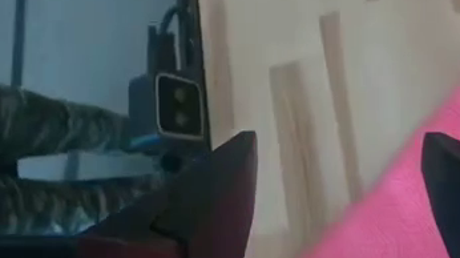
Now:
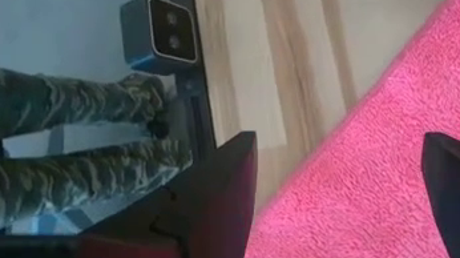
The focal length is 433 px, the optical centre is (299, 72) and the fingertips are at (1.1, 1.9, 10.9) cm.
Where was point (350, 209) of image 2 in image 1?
out of view
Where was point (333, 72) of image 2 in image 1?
[338, 159]
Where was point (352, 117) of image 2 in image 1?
[355, 213]
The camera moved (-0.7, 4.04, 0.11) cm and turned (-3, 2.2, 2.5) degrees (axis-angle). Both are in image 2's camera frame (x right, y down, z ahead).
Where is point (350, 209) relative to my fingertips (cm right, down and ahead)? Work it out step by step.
Match in image 1: out of view, so can't triangulate
Estimated depth ≈ 26.2 cm
Right of the camera = (x - centre x) × depth / focal length = (350 - 299) × 26.2 / 433 = 3.1 cm
Down from the camera = (y - centre y) × depth / focal length = (209 - 72) × 26.2 / 433 = 8.3 cm
Offset = (right, down, depth) - fingertips = (3.1, 8.3, 26.2) - (1.1, 1.9, 10.9) = (2.0, 6.4, 15.3) cm
Is that point where the fingertips would close? no
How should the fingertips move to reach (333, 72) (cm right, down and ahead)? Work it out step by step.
Match in image 1: (338, 159)
Lens distortion: small
With the camera's turn undone = (338, 159) rotated by (3, -2.2, -2.5) degrees = (324, 134)
Disparity in y = 134 - 72 = 62 px
Pixels from centre = 134 - 72 = 62 px
Depth = (focal length × move down - pixels from centre × move ahead) / disparity = (433 × 4.04 - 62 × 0.11) / 62 = (1749.32 - 6.82) / 62 = 1742.5 / 62 = 28.1 cm
Right of the camera = (x - centre x) × depth / focal length = (333 - 299) × 28.1 / 433 = 2.2 cm
Down from the camera = (y - centre y) × depth / focal length = (72 - 72) × 28.1 / 433 = 0.0 cm
Offset = (right, down, depth) - fingertips = (2.2, 0.0, 28.1) - (1.1, 1.9, 10.9) = (1.1, -1.9, 17.2) cm
Is that point where the fingertips would close? no
